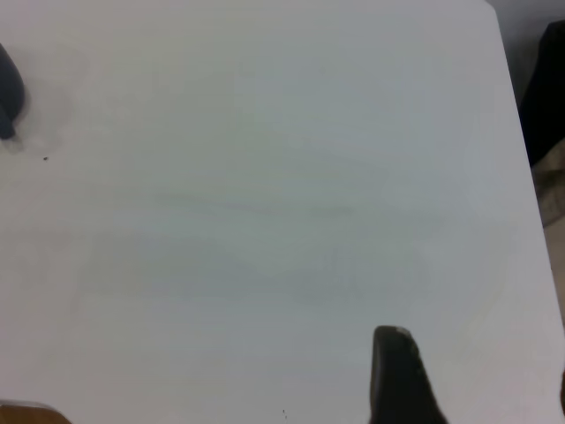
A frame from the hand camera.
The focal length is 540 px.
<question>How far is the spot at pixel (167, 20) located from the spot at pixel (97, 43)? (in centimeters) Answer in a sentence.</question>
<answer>The real-world distance between the spot at pixel (167, 20) and the spot at pixel (97, 43) is approximately 9.1 centimeters.</answer>
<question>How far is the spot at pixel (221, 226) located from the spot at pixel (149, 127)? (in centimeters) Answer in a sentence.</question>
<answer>The real-world distance between the spot at pixel (221, 226) and the spot at pixel (149, 127) is approximately 14.9 centimeters.</answer>
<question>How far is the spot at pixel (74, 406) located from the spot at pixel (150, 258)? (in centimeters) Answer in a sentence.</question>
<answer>The real-world distance between the spot at pixel (74, 406) and the spot at pixel (150, 258) is approximately 14.2 centimeters.</answer>
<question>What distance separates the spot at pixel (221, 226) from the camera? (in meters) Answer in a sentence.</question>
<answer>The distance from the camera to the spot at pixel (221, 226) is 0.534 meters.</answer>
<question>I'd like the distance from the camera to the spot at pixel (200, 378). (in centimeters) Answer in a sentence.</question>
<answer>From the lens, the spot at pixel (200, 378) is about 45.7 centimeters away.</answer>
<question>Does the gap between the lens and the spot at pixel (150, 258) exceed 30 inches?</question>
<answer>No</answer>
